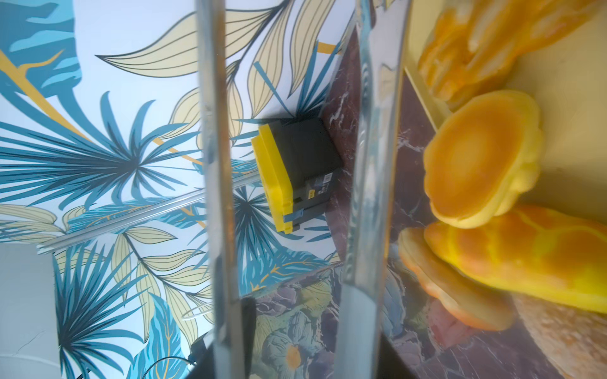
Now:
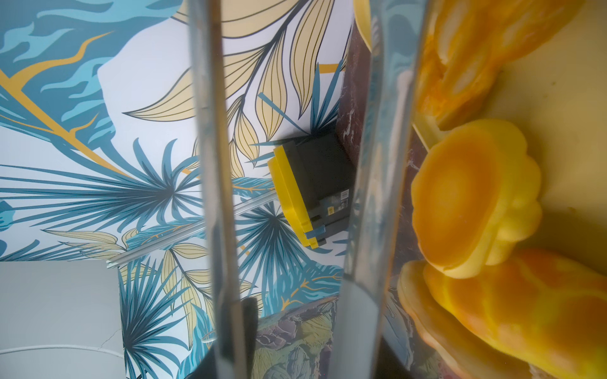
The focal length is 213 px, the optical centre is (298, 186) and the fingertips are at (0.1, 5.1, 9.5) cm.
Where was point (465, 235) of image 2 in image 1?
[482, 187]
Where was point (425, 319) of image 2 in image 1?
[428, 270]
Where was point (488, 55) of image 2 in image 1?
[517, 43]
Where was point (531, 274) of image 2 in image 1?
[529, 220]
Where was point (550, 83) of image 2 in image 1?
[560, 61]
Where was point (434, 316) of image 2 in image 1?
[437, 267]
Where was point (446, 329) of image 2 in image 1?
[448, 277]
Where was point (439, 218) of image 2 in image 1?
[454, 177]
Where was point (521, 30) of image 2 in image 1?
[555, 20]
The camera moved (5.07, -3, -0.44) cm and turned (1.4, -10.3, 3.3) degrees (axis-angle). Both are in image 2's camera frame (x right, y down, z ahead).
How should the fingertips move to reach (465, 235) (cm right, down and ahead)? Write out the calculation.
Match in image 1: (482, 187)
Lens distortion: small
Without the rotation = (482, 187) rotated by (-1.4, 10.3, -3.3) degrees = (562, 179)
Shift in x = 562 − 465 = 97 px
Pixels from centre = 562 − 298 = 264 px
Depth = (focal length × move right − pixels from centre × move ahead) ÷ shift = (213 × 5.07 − 264 × (-0.44)) ÷ 97 = (1079.91 − (-116.16)) ÷ 97 = 1196.07 ÷ 97 = 12.3 cm
Right of the camera ≈ 9.6 cm
Down from the camera ≈ 2.6 cm
Offset = (right, down, depth) − fingertips = (9.6, 2.6, 12.3) − (0.1, 5.1, 9.5) = (9.5, -2.5, 2.8) cm
If I closed now, would that point be between the fingertips? no
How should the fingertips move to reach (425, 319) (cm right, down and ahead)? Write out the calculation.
Match in image 1: (428, 270)
Lens distortion: small
Without the rotation = (428, 270) rotated by (-1.4, 10.3, -3.3) degrees = (496, 279)
Shift in x = 496 − 425 = 71 px
Pixels from centre = 496 − 298 = 198 px
Depth = (focal length × move right − pixels from centre × move ahead) ÷ shift = (213 × 5.07 − 198 × (-0.44)) ÷ 71 = (1079.91 − (-87.12)) ÷ 71 = 1167.03 ÷ 71 = 16.4 cm
Right of the camera ≈ 9.7 cm
Down from the camera ≈ 9.5 cm
Offset = (right, down, depth) − fingertips = (9.7, 9.5, 16.4) − (0.1, 5.1, 9.5) = (9.6, 4.4, 6.9) cm
If I closed now, would that point be between the fingertips? no
